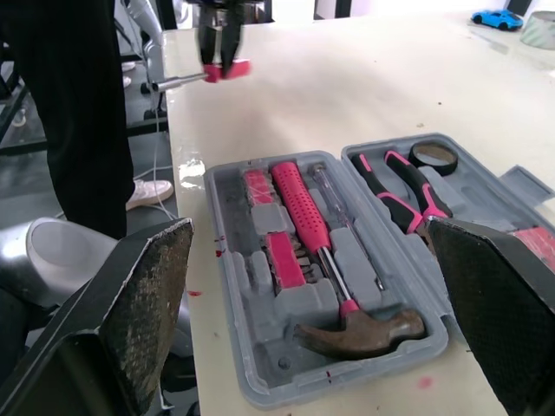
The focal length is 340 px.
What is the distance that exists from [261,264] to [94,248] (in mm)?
235

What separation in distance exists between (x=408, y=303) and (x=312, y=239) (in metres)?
0.075

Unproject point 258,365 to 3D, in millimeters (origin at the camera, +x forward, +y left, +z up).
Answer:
(181, 10, -85)

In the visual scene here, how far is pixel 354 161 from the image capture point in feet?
1.018

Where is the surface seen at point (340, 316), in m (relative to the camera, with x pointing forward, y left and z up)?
(0.202, -0.038, -0.065)

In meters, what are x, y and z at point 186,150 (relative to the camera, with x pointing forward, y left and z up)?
(0.356, 0.096, 0.061)

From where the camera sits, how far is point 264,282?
21.5 cm

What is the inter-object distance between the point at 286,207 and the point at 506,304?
0.206 meters

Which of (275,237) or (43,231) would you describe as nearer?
(275,237)

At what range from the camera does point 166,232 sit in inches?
3.23

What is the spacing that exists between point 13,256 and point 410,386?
340 mm

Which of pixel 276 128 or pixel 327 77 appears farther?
pixel 327 77

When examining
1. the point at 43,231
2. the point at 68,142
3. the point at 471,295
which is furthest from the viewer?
the point at 68,142

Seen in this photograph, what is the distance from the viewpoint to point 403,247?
0.236 metres

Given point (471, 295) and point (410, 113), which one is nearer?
point (471, 295)

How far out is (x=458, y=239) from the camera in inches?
3.32

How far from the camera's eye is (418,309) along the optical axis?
0.202 meters

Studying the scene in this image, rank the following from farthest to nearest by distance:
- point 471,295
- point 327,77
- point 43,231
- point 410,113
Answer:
point 327,77 > point 410,113 > point 43,231 > point 471,295

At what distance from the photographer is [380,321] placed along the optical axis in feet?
0.640

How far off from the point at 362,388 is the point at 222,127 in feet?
0.985

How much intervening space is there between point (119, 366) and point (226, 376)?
0.475 feet

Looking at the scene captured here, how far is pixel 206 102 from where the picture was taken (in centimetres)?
43.3

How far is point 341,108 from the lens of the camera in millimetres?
417
